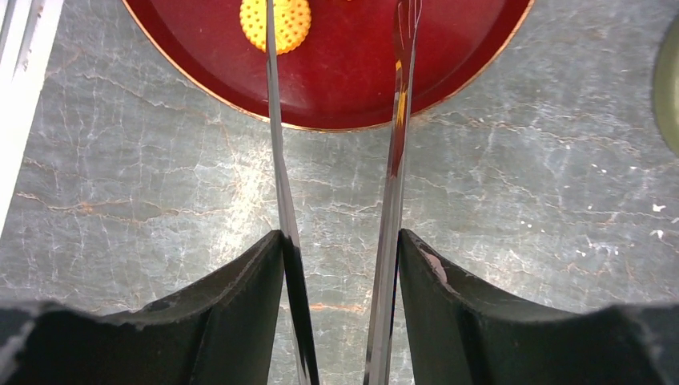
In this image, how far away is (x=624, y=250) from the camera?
0.309 metres

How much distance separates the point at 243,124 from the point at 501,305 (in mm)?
235

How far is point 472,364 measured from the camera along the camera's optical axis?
0.062 meters

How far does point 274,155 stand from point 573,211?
0.259 meters

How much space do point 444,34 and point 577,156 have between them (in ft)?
0.498

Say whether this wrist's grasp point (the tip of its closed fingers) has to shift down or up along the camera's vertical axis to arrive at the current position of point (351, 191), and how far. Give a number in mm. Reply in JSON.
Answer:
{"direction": "up", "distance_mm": 21}

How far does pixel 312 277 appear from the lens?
293 mm

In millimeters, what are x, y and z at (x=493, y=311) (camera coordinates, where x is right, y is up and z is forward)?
(28, -22, 64)

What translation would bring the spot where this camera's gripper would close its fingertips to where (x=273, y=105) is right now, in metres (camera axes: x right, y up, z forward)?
(-0.050, 0.083, 0.104)

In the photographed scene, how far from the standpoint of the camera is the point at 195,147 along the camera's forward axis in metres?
0.265

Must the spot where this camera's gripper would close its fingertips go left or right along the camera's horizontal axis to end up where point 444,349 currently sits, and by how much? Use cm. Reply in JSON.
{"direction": "right", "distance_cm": 2.5}

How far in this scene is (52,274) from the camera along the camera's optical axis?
27.7cm

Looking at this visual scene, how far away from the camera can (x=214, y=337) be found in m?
0.066

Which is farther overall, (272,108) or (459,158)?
(459,158)

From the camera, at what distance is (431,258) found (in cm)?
10.6

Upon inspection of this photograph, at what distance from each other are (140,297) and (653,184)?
0.449 m

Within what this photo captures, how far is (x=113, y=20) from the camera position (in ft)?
0.799

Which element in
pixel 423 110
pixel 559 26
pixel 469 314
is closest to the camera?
pixel 469 314

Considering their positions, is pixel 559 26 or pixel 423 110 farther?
pixel 559 26

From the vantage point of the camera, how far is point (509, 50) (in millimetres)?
267

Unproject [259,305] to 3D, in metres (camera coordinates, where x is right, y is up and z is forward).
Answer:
(-0.025, -0.033, 0.101)

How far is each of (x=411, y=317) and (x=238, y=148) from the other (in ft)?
0.658

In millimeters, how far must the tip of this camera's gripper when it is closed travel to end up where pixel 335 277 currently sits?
155

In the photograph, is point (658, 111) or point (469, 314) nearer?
point (469, 314)

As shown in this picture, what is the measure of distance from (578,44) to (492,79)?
0.074m

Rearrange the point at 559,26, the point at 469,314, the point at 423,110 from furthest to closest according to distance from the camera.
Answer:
the point at 559,26 > the point at 423,110 > the point at 469,314

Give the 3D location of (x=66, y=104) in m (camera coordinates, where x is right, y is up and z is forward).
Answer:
(-0.205, 0.066, 0.252)
